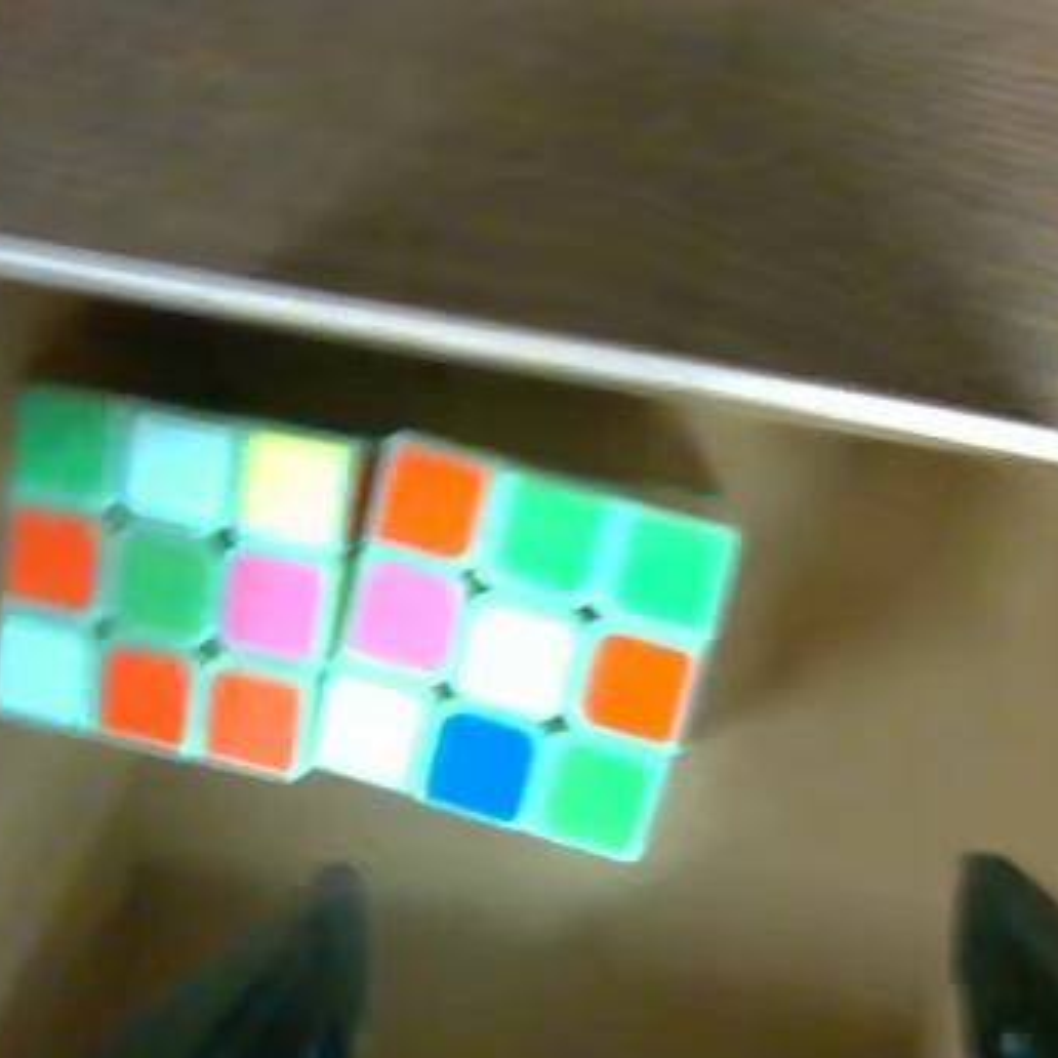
The colourful puzzle cube at (182, 509) — how wide is it in reality? [cm] Roughly is fine.
6 cm

